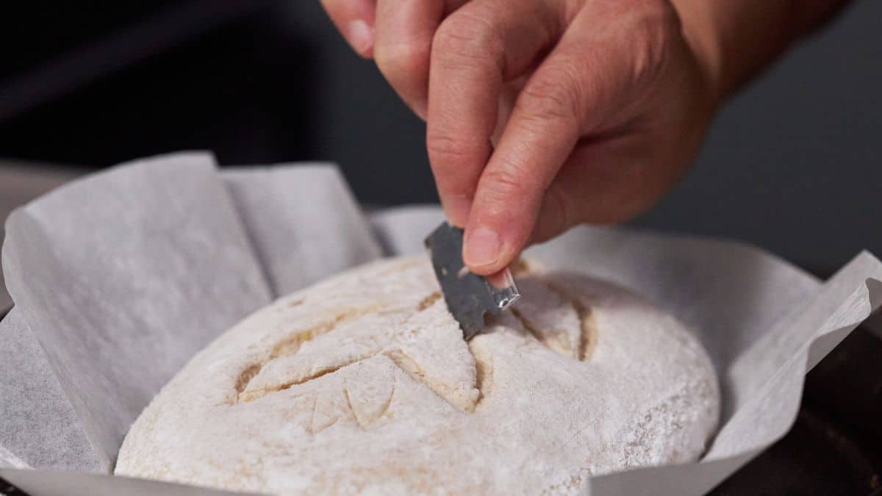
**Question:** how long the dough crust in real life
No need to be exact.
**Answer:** 181 millimeters

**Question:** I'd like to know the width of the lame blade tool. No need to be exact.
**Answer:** 23 millimeters

